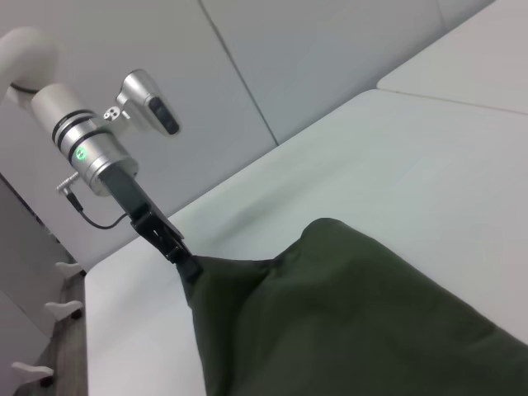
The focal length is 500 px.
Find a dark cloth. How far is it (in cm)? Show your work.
Position in the image: (331, 318)
Edge pixels: (190, 307), (470, 307)
Apparent size = 470 - 190 = 280 px
Physical size: about 26.1 cm
Depth = focal length * physical size / apparent size = 500 * 26.1 / 280 = 46.6 cm
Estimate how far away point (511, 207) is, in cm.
48.0
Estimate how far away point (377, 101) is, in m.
0.844
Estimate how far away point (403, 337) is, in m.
0.402
